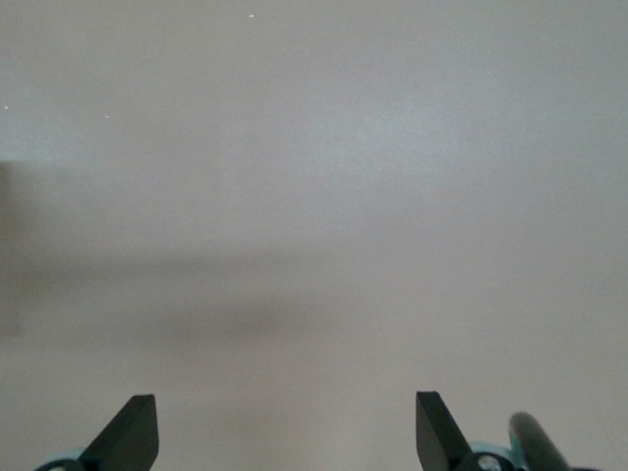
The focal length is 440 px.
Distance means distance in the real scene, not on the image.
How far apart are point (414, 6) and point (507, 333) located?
1.570 ft

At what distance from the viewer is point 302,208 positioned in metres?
0.623

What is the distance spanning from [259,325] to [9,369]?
0.385 metres

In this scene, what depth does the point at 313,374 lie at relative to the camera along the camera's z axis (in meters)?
0.650

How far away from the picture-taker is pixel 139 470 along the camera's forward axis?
0.438 feet

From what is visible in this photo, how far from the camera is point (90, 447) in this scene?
0.401ft

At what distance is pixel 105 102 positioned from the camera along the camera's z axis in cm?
61.0

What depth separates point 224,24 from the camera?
1.957ft

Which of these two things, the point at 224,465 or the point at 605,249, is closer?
the point at 605,249

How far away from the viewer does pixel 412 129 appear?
23.96 inches

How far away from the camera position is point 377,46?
23.49 inches

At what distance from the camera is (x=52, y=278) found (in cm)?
63.9

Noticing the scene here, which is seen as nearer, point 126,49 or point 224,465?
point 126,49

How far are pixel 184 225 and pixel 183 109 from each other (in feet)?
0.529

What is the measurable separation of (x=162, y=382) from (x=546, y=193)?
2.042 feet

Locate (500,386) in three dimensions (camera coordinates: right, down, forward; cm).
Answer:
(27.7, 22.4, 64.8)

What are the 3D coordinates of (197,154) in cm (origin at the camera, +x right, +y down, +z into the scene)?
(-16.3, -11.4, 61.7)

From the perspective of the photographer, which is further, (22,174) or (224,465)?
(224,465)

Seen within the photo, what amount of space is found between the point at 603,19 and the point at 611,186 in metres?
0.224

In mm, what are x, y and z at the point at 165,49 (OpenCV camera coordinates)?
(-203, -254, 601)

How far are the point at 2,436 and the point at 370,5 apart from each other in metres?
0.832
